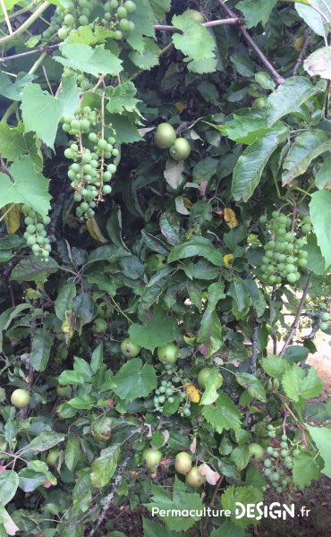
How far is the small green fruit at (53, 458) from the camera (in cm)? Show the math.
Endpoints: (53, 449), (53, 466)
True size ≈ 5.4 cm
Apparent size = 466 - 449 = 17 px
Focal length ≈ 400 px
Depth = focal length * true size / apparent size = 400 * 5.4 / 17 = 127.1 cm
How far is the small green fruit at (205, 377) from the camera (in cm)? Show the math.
Endpoints: (197, 378), (223, 378)
True size ≈ 7.8 cm
Apparent size = 223 - 197 = 26 px
Depth = focal length * true size / apparent size = 400 * 7.8 / 26 = 120.0 cm
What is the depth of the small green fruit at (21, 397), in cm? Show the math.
Endpoints: (20, 388), (20, 408)
True size ≈ 6.5 cm
Apparent size = 408 - 388 = 20 px
Depth = focal length * true size / apparent size = 400 * 6.5 / 20 = 130.0 cm
